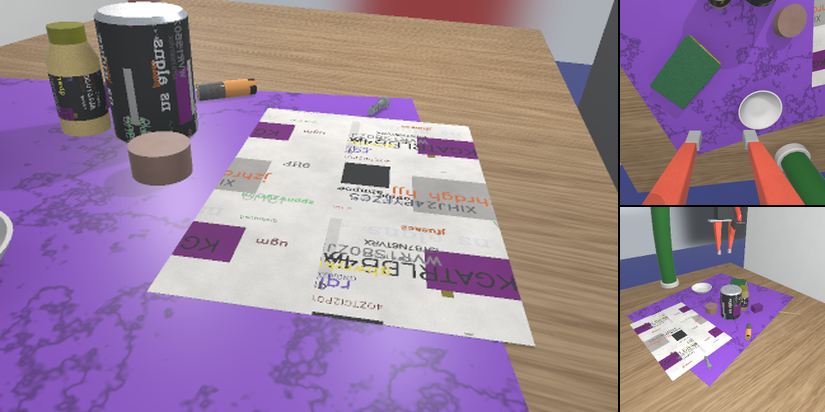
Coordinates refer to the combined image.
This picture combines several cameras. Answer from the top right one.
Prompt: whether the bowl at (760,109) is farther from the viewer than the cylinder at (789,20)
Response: yes

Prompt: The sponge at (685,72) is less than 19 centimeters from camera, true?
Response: no

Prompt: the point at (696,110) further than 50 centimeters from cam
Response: no

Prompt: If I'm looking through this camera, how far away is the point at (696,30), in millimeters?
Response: approximately 248 millimeters

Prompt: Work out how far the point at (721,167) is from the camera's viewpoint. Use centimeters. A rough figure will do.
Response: approximately 39 centimeters

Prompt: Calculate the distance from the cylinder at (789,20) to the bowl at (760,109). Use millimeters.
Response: approximately 176 millimeters

